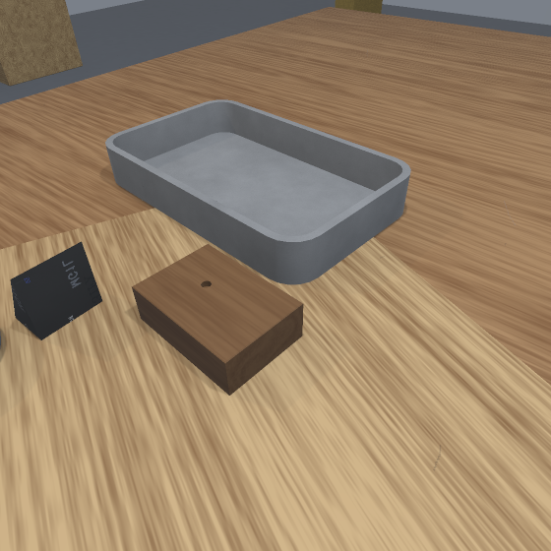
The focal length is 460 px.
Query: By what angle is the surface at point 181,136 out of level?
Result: 90°
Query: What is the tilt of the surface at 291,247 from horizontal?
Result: 89°
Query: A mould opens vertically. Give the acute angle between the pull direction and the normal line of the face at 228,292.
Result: 0°
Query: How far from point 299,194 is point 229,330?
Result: 0.181m
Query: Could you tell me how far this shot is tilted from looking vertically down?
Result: 50°
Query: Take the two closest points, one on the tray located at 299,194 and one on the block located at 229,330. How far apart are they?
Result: 0.023m
